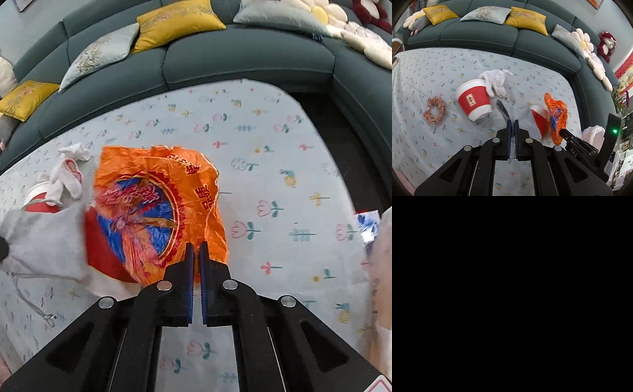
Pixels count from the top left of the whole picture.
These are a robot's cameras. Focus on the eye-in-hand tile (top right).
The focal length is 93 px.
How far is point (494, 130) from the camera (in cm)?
20.5
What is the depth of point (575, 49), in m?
0.696
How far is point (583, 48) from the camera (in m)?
0.921
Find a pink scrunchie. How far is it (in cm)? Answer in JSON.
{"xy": [435, 111], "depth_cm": 17.6}
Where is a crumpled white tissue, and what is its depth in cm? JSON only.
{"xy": [496, 79], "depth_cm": 22.7}
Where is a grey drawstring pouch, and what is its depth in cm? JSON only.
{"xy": [521, 116], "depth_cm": 16.1}
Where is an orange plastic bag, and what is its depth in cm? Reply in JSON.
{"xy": [556, 116], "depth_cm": 18.7}
